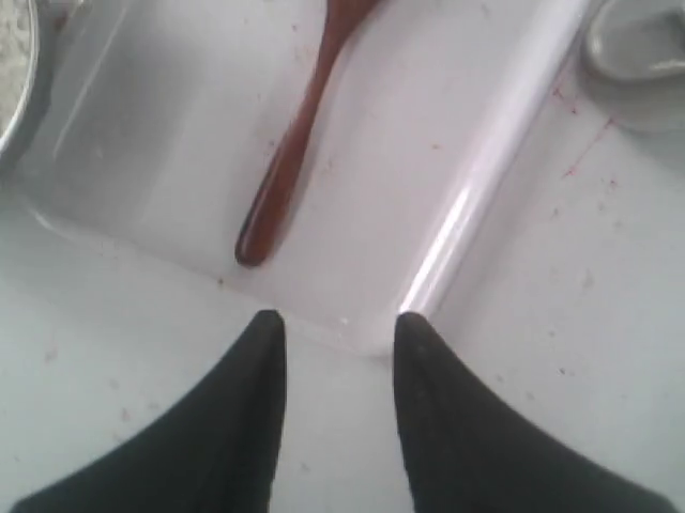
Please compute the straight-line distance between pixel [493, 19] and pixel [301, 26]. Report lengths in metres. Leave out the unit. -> 0.099
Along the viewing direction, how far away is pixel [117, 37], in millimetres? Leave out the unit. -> 241
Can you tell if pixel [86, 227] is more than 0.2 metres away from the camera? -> yes
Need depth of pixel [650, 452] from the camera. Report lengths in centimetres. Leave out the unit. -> 28.6
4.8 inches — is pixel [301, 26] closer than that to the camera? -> no
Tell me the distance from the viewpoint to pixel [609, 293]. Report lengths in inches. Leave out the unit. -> 11.1
